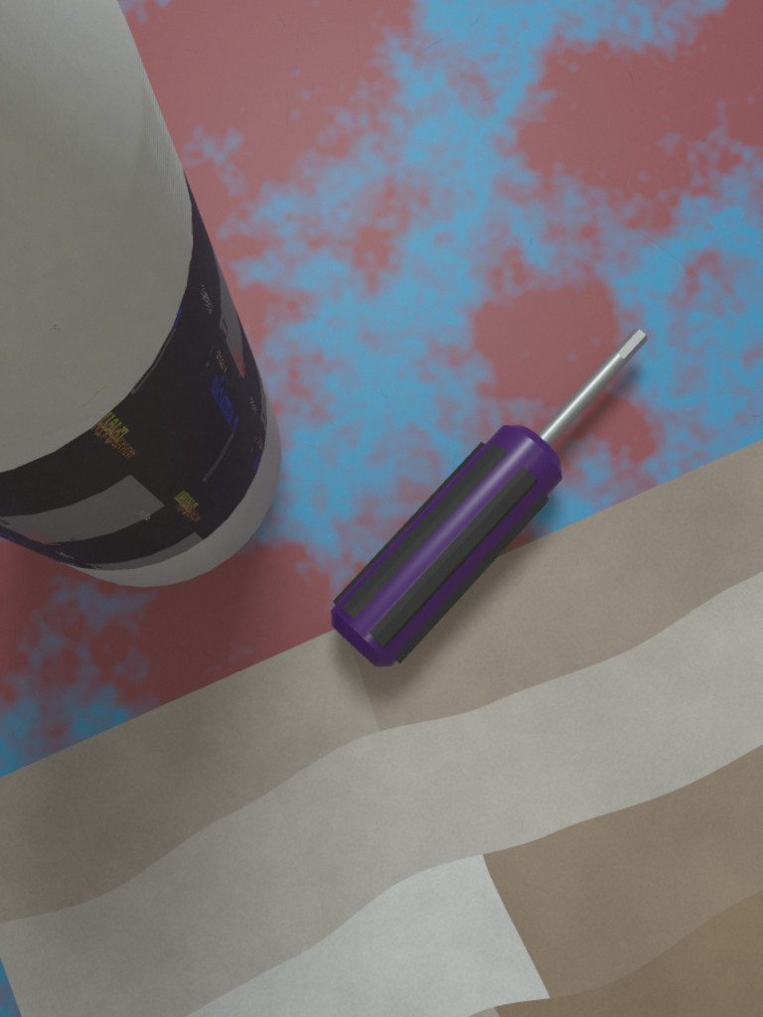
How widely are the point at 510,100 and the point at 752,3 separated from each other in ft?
0.272

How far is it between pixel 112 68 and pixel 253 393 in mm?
122

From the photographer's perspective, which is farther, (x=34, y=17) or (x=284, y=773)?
(x=284, y=773)

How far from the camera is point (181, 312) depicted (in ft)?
0.553

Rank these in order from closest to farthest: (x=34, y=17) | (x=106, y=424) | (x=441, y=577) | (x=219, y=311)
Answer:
(x=34, y=17) → (x=106, y=424) → (x=219, y=311) → (x=441, y=577)

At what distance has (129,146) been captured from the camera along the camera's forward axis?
0.431 feet

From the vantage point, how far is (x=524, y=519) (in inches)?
11.68

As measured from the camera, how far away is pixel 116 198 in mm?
130

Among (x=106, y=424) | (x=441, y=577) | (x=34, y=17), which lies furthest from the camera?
(x=441, y=577)

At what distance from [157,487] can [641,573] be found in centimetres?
15.5

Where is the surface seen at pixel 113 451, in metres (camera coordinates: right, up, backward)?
(-0.043, 0.009, -0.178)

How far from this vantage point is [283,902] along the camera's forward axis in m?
0.295

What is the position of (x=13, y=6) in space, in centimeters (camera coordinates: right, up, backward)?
(-3.8, 5.2, -11.3)

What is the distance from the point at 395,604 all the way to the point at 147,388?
130mm

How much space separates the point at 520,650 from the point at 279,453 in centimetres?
8.7

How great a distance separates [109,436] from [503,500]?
0.460 ft

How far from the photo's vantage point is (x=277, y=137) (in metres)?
0.334

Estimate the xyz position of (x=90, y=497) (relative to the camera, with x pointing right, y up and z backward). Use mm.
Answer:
(-51, 2, -193)

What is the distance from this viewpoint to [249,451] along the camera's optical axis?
0.257 metres

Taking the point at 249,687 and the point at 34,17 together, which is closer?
the point at 34,17

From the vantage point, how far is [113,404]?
16.3 cm

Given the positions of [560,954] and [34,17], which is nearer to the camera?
[34,17]

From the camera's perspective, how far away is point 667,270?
0.326 metres
